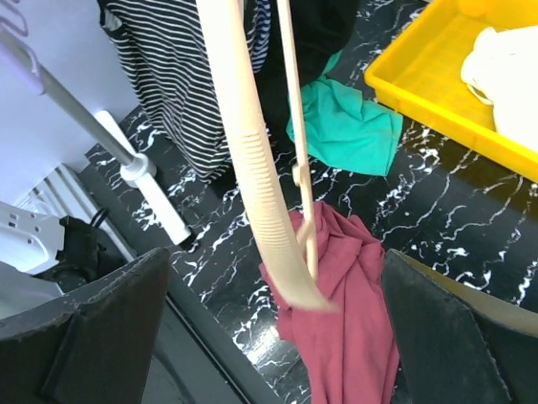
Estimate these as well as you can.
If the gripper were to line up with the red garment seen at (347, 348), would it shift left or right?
Right.

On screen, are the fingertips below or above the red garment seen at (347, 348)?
Above.

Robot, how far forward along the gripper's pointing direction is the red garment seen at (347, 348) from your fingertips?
About 6.6 cm.

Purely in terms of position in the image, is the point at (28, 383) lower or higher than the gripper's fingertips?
Lower.

